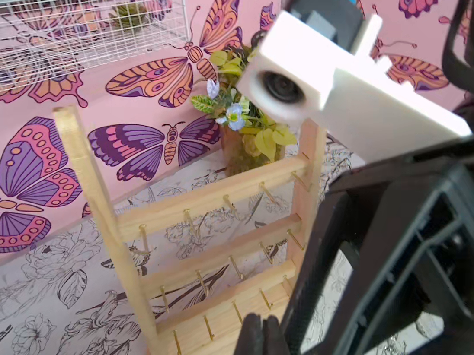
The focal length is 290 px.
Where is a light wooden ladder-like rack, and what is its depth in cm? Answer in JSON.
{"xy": [191, 343], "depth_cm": 36.1}
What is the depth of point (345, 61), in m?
0.105
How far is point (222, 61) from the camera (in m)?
0.584
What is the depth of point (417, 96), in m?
0.108
